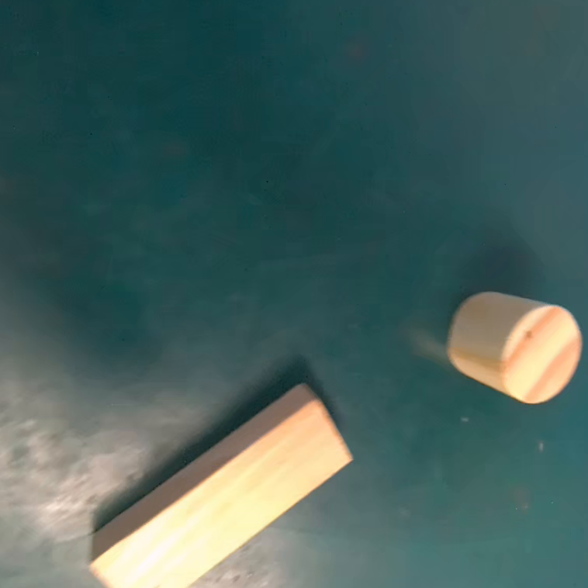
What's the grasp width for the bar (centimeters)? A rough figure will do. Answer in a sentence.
The bar has a width of 3 cm.
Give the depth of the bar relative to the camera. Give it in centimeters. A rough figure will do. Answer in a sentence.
From the viewpoint of this photo, the bar is 15 cm away.
